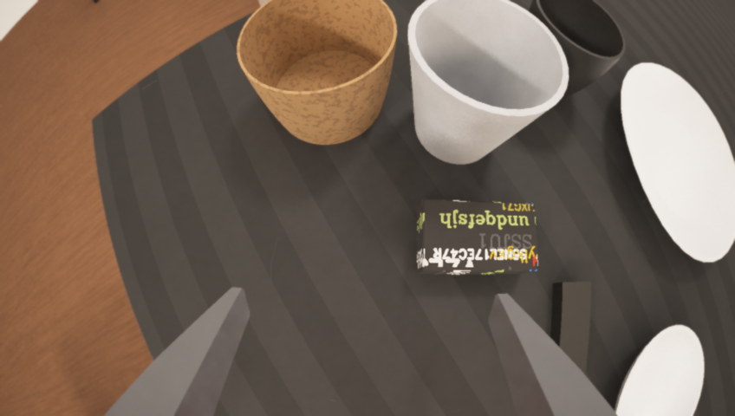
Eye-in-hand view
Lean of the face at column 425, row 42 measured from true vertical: 9°
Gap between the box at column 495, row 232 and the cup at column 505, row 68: 26 millimetres
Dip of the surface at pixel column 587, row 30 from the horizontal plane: 84°
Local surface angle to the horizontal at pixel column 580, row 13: 87°
